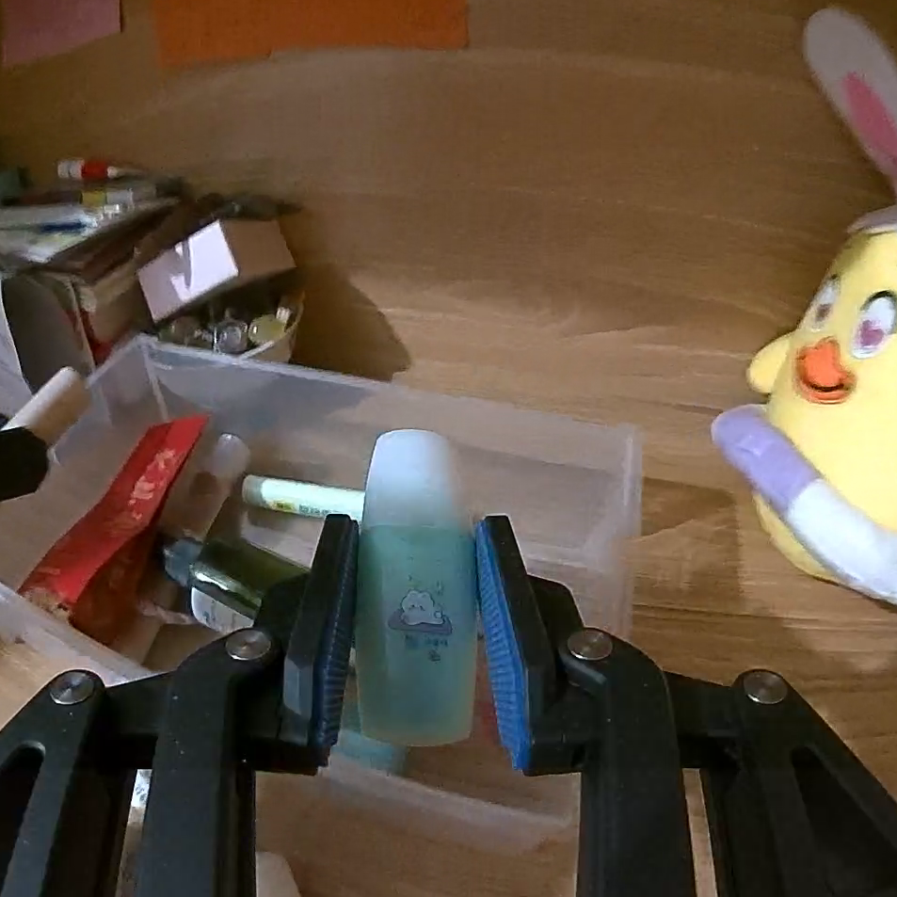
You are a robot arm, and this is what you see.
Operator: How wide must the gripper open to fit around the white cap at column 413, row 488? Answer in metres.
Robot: approximately 0.020 meters
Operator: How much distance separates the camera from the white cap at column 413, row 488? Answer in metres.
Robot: approximately 0.125 meters
